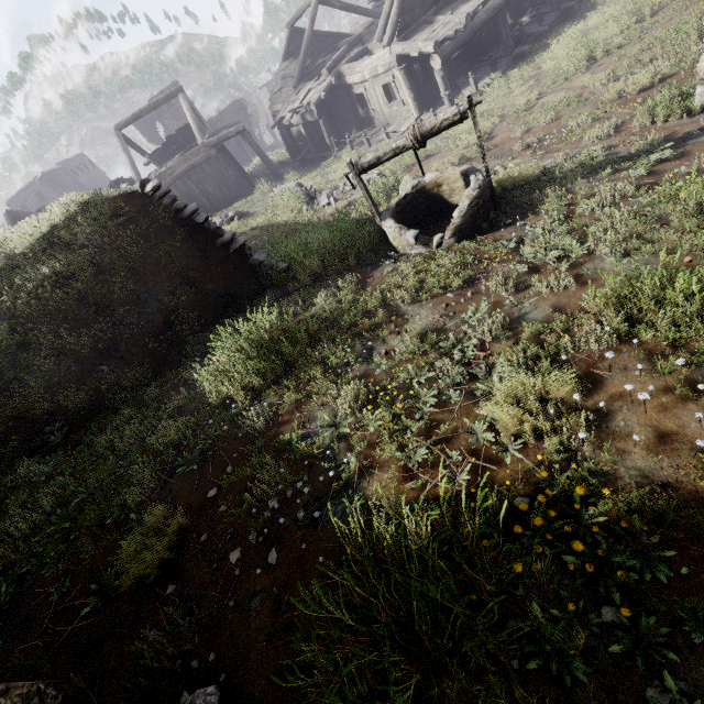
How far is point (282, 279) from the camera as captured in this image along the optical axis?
7297mm

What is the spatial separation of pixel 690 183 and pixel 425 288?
3.66 m

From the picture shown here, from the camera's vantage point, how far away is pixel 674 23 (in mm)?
10156

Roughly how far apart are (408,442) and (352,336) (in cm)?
221

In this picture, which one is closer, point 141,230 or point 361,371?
point 361,371

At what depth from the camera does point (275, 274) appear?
23.5 feet

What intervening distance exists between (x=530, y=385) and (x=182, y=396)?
4.70 m

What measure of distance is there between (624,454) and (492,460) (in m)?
0.90

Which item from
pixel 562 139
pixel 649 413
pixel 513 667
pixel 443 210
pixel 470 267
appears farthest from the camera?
pixel 562 139

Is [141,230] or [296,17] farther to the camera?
[296,17]

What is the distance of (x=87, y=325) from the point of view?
6012 mm

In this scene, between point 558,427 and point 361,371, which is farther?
point 361,371

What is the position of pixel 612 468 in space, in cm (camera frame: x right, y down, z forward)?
(181, 81, 245)

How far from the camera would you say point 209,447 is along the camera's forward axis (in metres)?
4.28

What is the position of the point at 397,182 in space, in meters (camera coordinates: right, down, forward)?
(1.30, -4.84, 10.02)

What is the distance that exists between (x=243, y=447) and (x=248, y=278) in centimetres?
424

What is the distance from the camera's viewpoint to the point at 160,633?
273 centimetres

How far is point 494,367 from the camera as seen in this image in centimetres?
371

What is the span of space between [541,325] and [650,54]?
35.4 feet

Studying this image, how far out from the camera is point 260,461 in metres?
3.84

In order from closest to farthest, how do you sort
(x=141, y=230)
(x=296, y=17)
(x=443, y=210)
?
(x=141, y=230)
(x=443, y=210)
(x=296, y=17)

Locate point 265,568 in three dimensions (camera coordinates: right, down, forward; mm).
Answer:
(-723, 1809, 2945)

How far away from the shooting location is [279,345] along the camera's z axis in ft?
17.5
